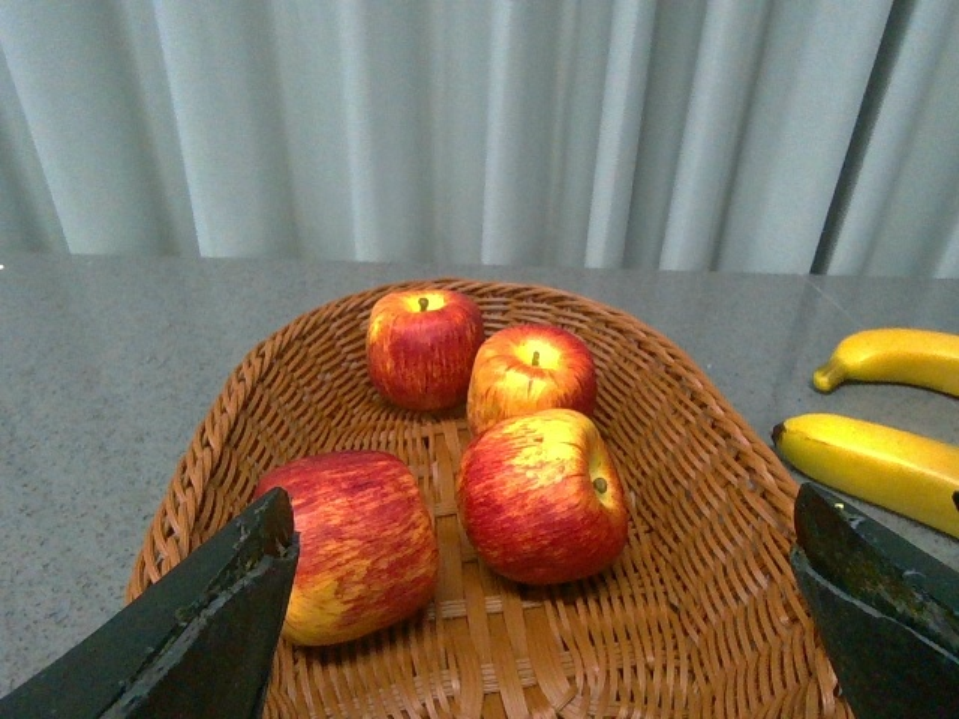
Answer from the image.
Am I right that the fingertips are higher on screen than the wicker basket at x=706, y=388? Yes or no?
No.
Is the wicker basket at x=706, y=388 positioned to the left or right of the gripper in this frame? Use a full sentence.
Compared with the jaws, the wicker basket at x=706, y=388 is off to the right.
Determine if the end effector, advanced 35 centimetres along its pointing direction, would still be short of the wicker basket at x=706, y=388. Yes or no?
no
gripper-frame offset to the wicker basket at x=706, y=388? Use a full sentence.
The fingertips will meet the wicker basket at x=706, y=388 after a gripper-frame move of 10.2 centimetres to the right, 8.4 centimetres down and 16.9 centimetres forward.
